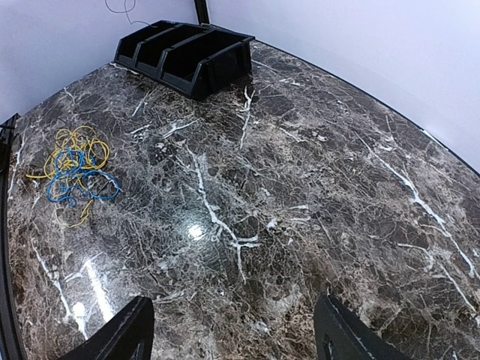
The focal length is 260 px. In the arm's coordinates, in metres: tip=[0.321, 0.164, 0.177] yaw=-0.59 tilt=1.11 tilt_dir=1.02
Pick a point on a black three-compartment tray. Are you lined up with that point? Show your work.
Black three-compartment tray: at (199, 67)
Where the gripper would land if lowered vertically: (247, 336)
Offset right in the image ≈ -0.066 m
Offset up in the image ≈ 0.388 m
Image right, in the arm's axes = (cos(yaw), sin(yaw)) = (cos(-0.59), sin(-0.59)) = (0.831, -0.556)
Image up, in the arm's axes = (-sin(yaw), cos(yaw)) = (0.556, 0.831)
Move = offset right · image right + offset up · image up = -0.066 · (0.831, -0.556) + 0.388 · (0.556, 0.831) = (0.161, 0.359) m
Target = tip + move = (0.321, 0.164) + (0.161, 0.359) = (0.482, 0.523) m
Distance to move = √(0.161² + 0.359²) = 0.393 m
Lined up (within 0.02 m)? 0.393 ≥ 0.02, so no
